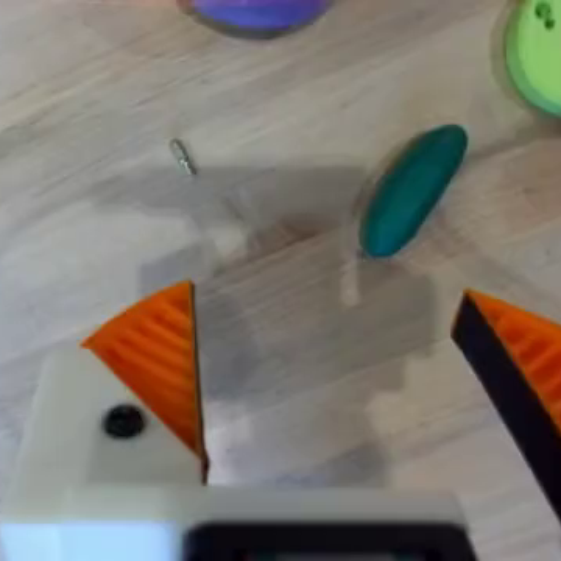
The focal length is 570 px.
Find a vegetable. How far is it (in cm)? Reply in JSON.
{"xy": [412, 189], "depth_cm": 32.9}
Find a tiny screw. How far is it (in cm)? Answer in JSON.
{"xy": [181, 156], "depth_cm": 36.1}
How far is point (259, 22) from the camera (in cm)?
31.8
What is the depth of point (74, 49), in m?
0.360
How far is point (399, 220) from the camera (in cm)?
33.2
